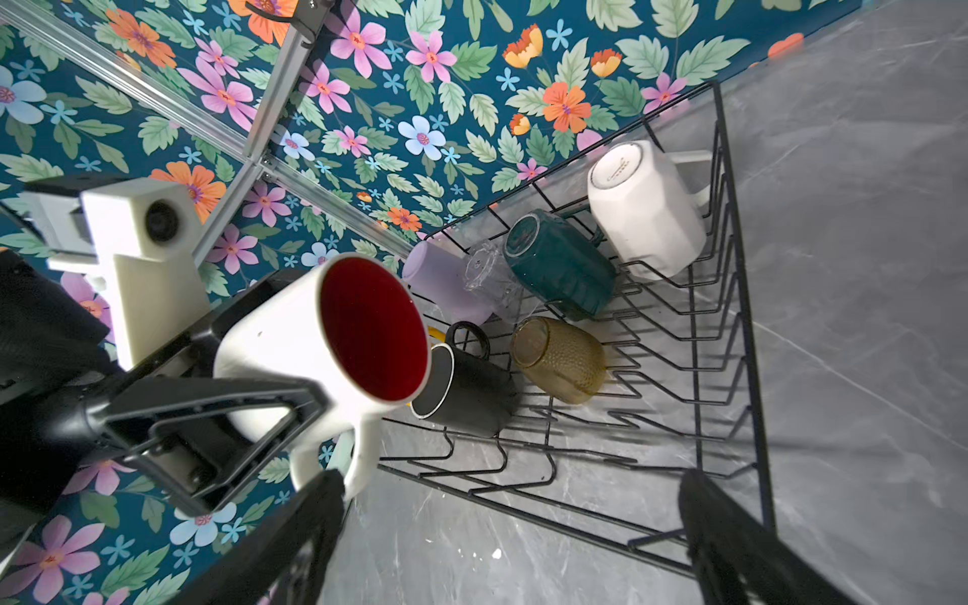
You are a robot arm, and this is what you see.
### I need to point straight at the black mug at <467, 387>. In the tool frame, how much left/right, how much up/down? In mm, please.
Left by 38 mm; down by 161 mm.

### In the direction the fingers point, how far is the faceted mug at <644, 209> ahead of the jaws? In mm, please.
Approx. 212 mm.

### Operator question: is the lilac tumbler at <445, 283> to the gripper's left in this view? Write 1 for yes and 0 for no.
1

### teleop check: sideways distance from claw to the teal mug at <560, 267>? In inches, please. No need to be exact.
Right by 2 in.

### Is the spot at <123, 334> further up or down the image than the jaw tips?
Up.

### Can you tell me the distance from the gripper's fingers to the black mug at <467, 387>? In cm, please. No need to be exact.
Approx. 27 cm.

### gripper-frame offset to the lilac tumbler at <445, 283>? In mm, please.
Left by 79 mm; down by 113 mm; forward by 363 mm.

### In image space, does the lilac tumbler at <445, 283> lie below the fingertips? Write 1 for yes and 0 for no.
0.

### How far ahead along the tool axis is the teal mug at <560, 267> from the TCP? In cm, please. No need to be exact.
Approx. 24 cm.

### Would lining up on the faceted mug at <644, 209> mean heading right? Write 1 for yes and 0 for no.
1

